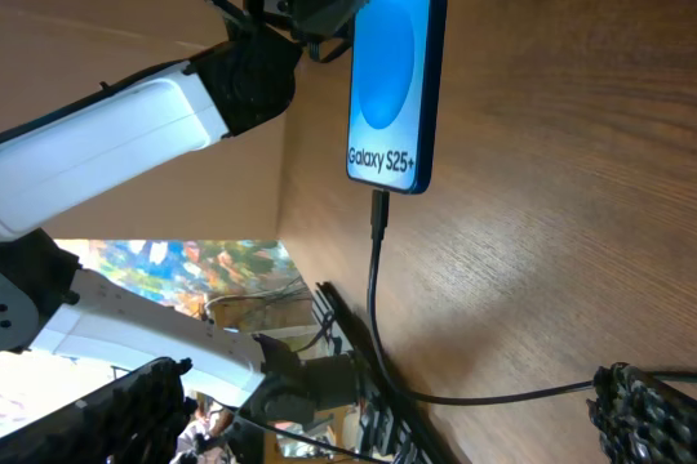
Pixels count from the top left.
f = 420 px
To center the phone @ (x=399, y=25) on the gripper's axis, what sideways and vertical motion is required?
0.5 centimeters to the right / 7.7 centimeters up.

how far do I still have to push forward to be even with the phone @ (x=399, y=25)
About 12.4 centimeters.

